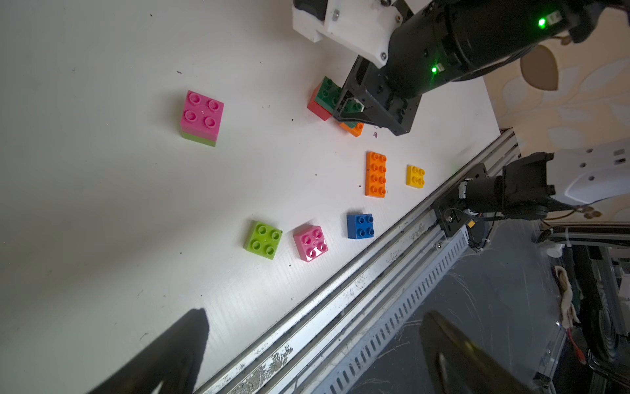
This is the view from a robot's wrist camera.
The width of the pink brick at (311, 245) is 4 cm.
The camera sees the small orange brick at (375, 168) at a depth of 33 cm.
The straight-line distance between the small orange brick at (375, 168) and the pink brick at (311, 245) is 15 cm.
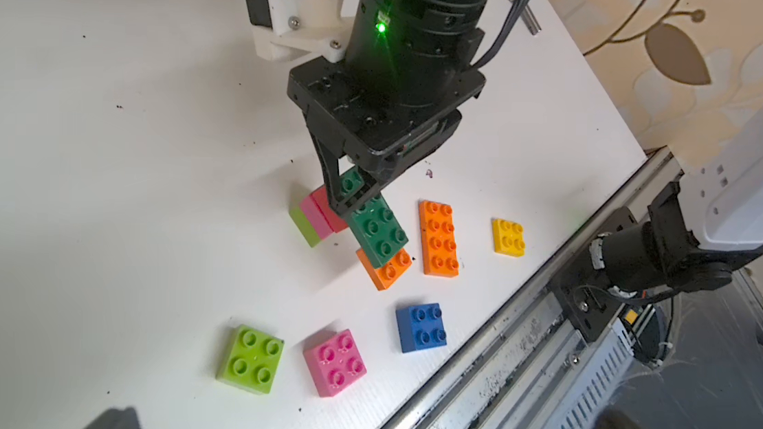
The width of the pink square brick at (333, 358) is 3 cm.
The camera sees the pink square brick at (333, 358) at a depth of 31 cm.
